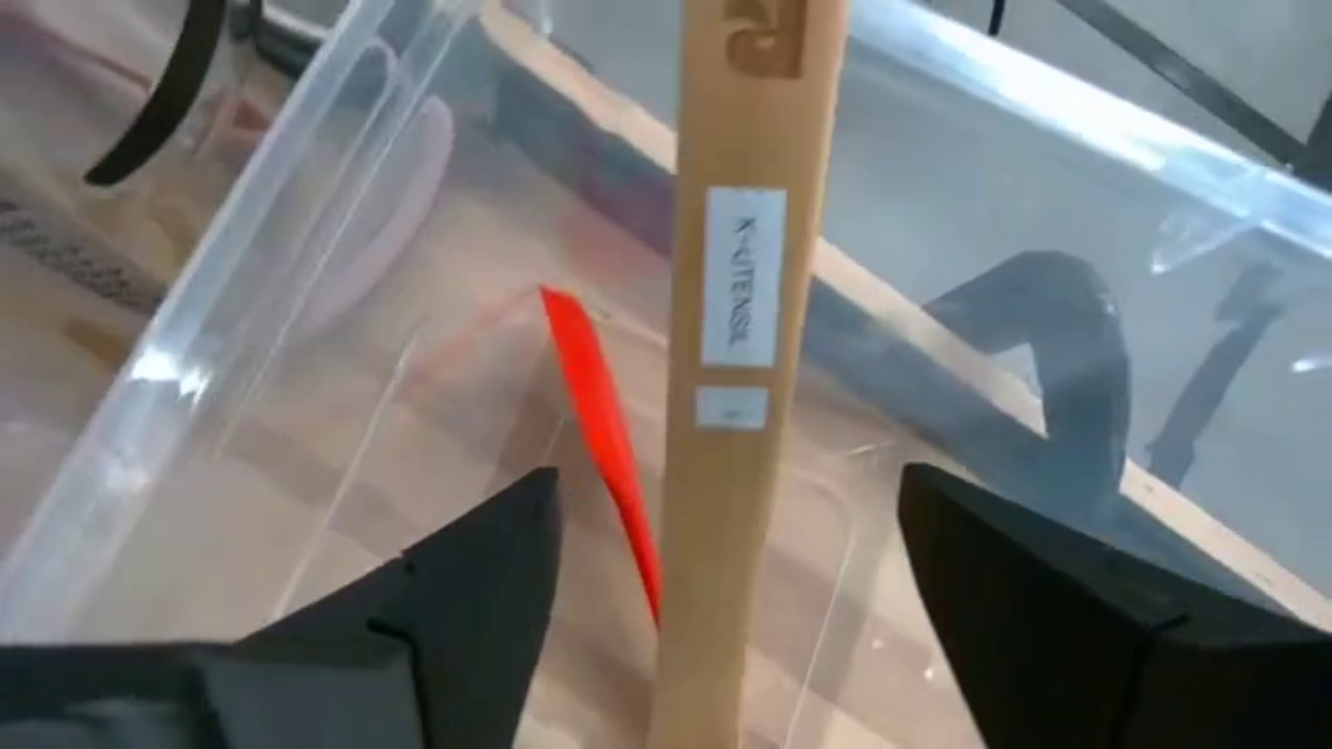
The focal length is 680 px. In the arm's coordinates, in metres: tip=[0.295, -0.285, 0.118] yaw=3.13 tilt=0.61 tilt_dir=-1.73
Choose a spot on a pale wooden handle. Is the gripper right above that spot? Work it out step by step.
Pale wooden handle: at (733, 313)
Going straight down, the gripper lands at: (742, 490)
Gap right in the picture ≈ -0.004 m
Gap up in the picture ≈ 0.025 m
Picture right, in the arm's axes = (cos(yaw), sin(yaw)) = (cos(3.13), sin(3.13)) = (-1.000, 0.012)
Picture up, in the arm's axes = (-sin(yaw), cos(yaw)) = (-0.012, -1.000)
Move = gap right × picture right + gap up × picture up = -0.004 × (-1.000, 0.012) + 0.025 × (-0.012, -1.000) = (0.004, -0.025) m
Goal = tip + move = (0.295, -0.285) + (0.004, -0.025) = (0.299, -0.310) m
Length of the move = √(0.004² + (-0.025)²) = 0.025 m
Lined up (within 0.02 m)? 0.025 ≥ 0.02, so no
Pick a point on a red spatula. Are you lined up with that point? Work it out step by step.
Red spatula: at (606, 446)
Going straight down, the gripper lands at: (742, 490)
Gap right in the picture ≈ -0.024 m
Gap up in the picture ≈ 0.021 m
Picture right, in the arm's axes = (cos(yaw), sin(yaw)) = (cos(3.13), sin(3.13)) = (-1.000, 0.012)
Picture up, in the arm's axes = (-sin(yaw), cos(yaw)) = (-0.012, -1.000)
Move = gap right × picture right + gap up × picture up = -0.024 × (-1.000, 0.012) + 0.021 × (-0.012, -1.000) = (0.024, -0.021) m
Goal = tip + move = (0.295, -0.285) + (0.024, -0.021) = (0.319, -0.306) m
Length of the move = √(0.024² + (-0.021)²) = 0.032 m
Lined up (within 0.02 m)? 0.032 ≥ 0.02, so no
